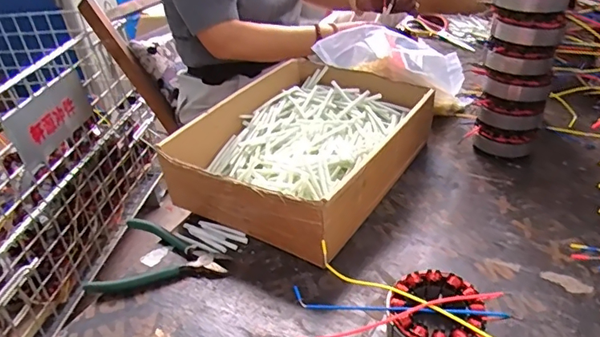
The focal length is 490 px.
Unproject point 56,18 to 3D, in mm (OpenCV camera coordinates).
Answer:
(-661, -406, 1323)

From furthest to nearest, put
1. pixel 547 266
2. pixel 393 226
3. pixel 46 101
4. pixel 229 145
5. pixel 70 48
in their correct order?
pixel 70 48, pixel 46 101, pixel 229 145, pixel 393 226, pixel 547 266

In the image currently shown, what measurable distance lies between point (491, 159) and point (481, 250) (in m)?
0.189

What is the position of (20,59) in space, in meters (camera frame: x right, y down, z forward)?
(-0.802, -0.312, 1.397)

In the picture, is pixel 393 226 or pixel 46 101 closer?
pixel 393 226

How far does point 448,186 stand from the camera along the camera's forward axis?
64.0cm

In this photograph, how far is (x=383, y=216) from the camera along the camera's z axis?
1.950 ft

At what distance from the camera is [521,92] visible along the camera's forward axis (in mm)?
634

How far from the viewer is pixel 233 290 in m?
0.511

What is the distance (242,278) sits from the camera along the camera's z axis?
1.717 feet

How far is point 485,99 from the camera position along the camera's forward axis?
0.665 m

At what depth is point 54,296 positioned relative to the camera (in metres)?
1.056

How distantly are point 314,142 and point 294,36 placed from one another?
14.40 inches

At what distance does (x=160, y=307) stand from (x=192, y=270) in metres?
0.051

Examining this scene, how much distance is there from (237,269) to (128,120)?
35.95 inches

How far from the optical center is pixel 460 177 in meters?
0.654

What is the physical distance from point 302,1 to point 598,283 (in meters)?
0.869

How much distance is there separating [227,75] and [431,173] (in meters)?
0.514

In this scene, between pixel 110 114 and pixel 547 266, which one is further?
pixel 110 114

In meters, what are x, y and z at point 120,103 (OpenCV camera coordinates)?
(-0.483, -0.174, 1.313)

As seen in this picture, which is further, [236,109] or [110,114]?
[110,114]

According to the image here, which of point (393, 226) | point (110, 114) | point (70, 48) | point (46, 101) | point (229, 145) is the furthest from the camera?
point (110, 114)

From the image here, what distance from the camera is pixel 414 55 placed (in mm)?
715
